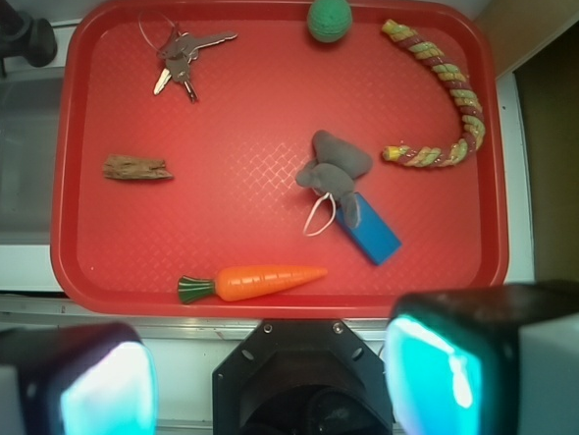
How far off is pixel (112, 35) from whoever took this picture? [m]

0.303m or so.

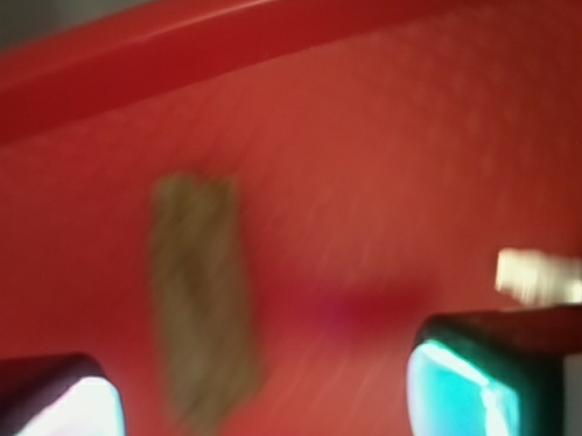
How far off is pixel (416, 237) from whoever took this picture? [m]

0.109m or so.

